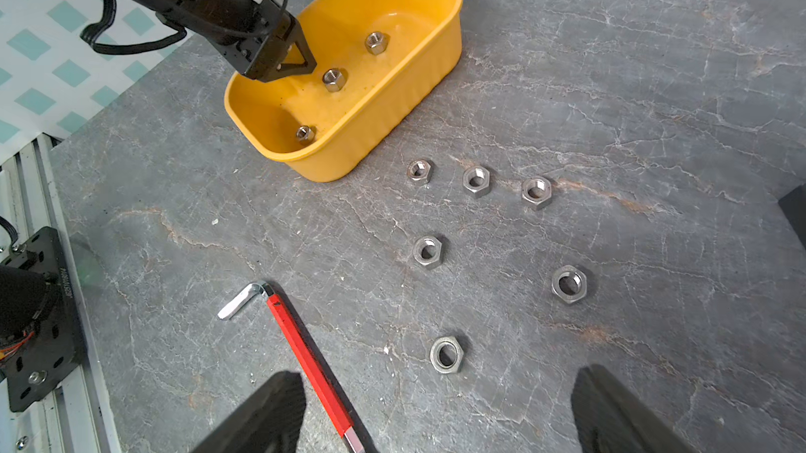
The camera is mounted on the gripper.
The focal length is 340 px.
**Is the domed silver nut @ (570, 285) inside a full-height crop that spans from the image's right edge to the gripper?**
Yes.

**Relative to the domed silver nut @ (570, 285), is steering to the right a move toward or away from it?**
Toward.

